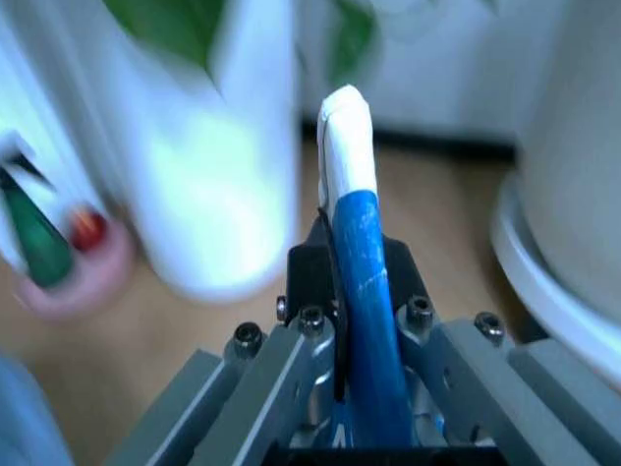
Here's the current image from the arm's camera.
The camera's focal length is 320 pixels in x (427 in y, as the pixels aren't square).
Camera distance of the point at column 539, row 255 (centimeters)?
Approximately 51.1 centimeters
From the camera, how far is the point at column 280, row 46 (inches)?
Approximately 17.5 inches
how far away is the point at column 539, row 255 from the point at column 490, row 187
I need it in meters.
Approximately 0.318 meters
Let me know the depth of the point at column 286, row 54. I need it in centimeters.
Approximately 46.0 centimeters
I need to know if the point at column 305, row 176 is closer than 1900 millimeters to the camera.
Yes
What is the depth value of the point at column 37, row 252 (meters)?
Approximately 0.580 meters
